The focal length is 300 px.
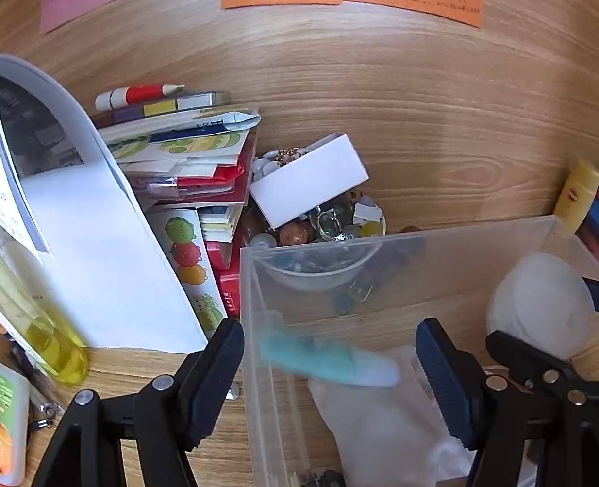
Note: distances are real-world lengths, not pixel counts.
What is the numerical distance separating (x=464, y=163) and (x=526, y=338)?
204 mm

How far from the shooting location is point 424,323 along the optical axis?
0.339ft

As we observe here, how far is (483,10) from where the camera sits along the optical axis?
157 millimetres

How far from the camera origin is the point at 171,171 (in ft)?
0.405

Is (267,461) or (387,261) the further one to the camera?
(387,261)

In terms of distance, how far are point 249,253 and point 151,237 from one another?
5.6 cm

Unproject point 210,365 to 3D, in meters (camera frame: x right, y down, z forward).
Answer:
(-0.028, 0.037, 0.084)

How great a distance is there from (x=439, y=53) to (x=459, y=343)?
0.233 m

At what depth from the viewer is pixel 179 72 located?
195 mm

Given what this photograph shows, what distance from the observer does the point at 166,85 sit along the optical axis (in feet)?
0.599

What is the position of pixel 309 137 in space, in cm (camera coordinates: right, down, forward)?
(0.7, -8.8, 23.9)

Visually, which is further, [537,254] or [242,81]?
[242,81]

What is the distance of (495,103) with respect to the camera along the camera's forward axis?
0.213 metres

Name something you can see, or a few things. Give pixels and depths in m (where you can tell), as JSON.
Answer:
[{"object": "white box", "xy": [311, 180], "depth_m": 0.184}, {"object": "yellow bottle", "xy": [44, 335]}, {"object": "white cloth", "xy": [390, 447], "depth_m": 0.106}, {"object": "clear plastic bin", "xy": [253, 321]}, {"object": "teal tube", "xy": [331, 361], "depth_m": 0.164}]

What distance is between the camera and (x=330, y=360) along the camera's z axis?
0.166m

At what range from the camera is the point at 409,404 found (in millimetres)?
115

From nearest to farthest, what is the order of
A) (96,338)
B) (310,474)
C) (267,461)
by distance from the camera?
(267,461) → (310,474) → (96,338)

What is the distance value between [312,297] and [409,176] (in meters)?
0.150
